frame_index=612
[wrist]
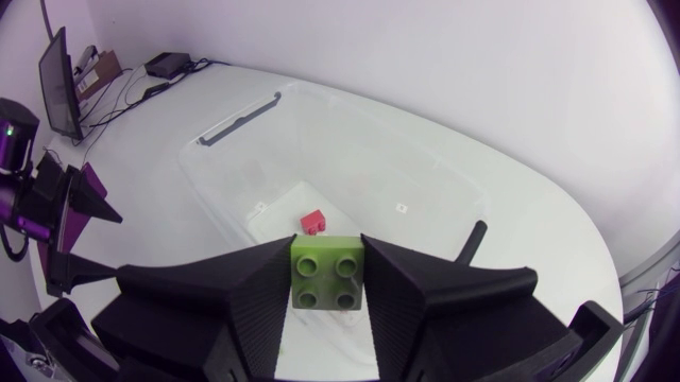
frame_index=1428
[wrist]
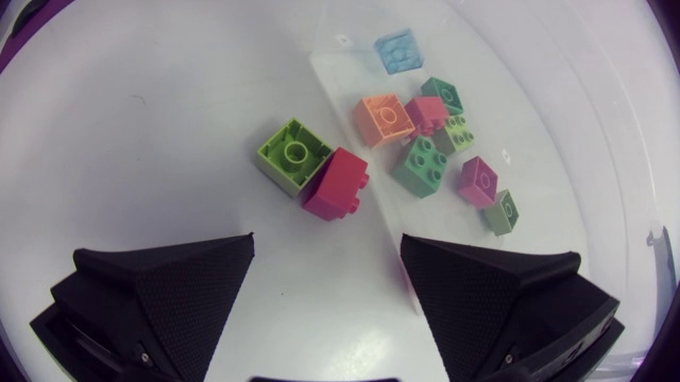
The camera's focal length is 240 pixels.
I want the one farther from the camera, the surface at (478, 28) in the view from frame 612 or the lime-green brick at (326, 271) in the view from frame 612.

the surface at (478, 28) in the view from frame 612

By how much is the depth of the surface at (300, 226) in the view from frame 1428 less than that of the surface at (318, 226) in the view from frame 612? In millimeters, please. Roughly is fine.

200 mm

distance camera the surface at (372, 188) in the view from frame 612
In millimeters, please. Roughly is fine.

307 mm

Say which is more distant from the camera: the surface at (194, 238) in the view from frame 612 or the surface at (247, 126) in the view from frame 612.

the surface at (194, 238) in the view from frame 612

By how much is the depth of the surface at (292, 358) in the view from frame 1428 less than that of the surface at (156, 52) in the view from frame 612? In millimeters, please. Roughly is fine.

766 mm

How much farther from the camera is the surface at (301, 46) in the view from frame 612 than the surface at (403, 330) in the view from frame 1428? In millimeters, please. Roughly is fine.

424 mm

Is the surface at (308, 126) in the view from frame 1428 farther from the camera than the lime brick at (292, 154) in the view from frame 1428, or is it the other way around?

the surface at (308, 126) in the view from frame 1428

